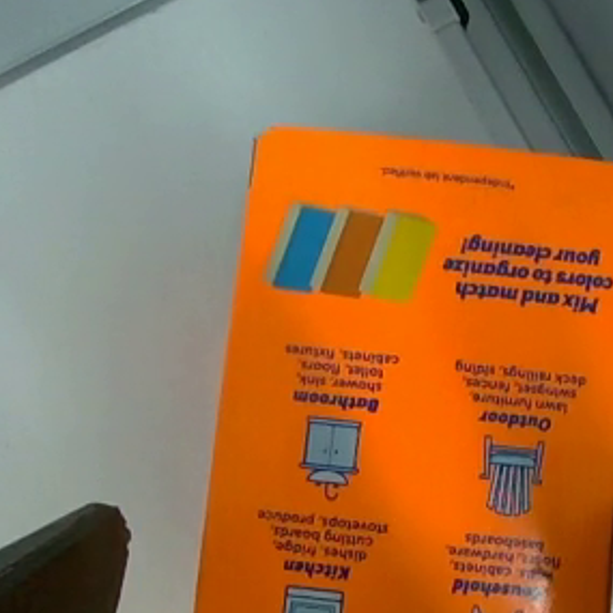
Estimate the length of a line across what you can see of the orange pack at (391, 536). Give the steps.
Physical span: about 6.8 cm
Opposite edges: (207, 518), (612, 558)
Apparent span = sqrt((612 - 207)^2 + (558 - 518)^2) = 407 px
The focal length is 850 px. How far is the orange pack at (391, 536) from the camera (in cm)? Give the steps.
Depth = focal length * physical span / apparent span = 850 * 6.8 / 407 = 14.2 cm
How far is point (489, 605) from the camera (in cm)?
14.0
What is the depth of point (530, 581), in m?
0.14
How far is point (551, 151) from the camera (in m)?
0.23
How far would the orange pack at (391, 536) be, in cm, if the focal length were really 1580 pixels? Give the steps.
Depth = focal length * physical span / apparent span = 1580 * 6.8 / 407 = 26.4 cm
